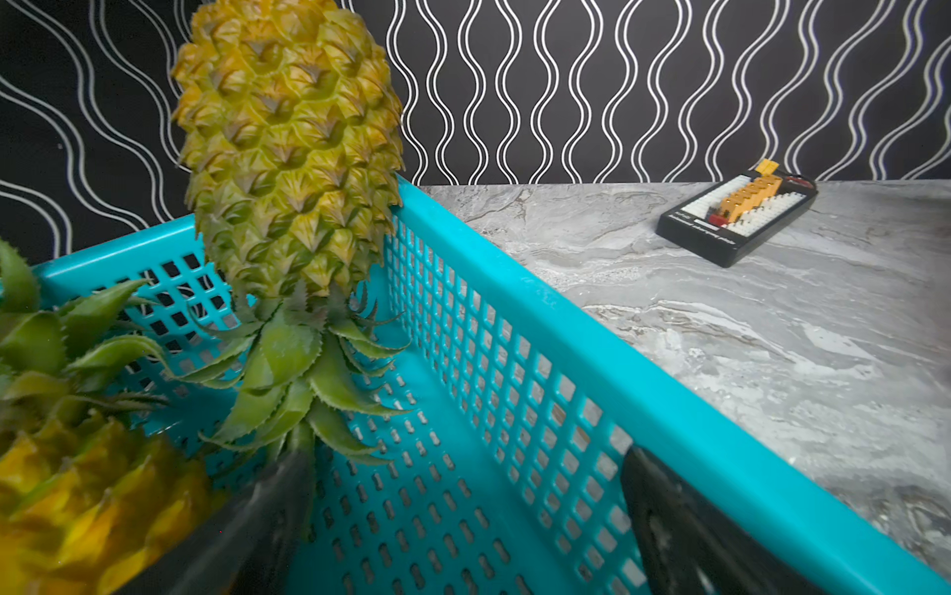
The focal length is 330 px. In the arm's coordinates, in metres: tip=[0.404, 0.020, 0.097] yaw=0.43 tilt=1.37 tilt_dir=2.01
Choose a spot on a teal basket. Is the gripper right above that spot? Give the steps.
Teal basket: at (493, 509)
Going straight down, the gripper lands at: (481, 562)
Offset right in the image: about 0.007 m
Offset up in the image: about 0.019 m
Image right, in the arm's axes = (cos(yaw), sin(yaw)) = (cos(0.43), sin(0.43)) = (0.909, 0.417)
Image up, in the arm's axes = (-sin(yaw), cos(yaw)) = (-0.417, 0.909)
Move = offset right * image right + offset up * image up = 0.007 * (0.909, 0.417) + 0.019 * (-0.417, 0.909) = (-0.002, 0.020) m
Target = tip + move = (0.404, 0.020) + (-0.002, 0.020) = (0.402, 0.040) m
Length of the move = sqrt((-0.002)^2 + 0.020^2) = 0.02010 m
Lined up (within 0.02 m)? 0.02010 >= 0.02, so no
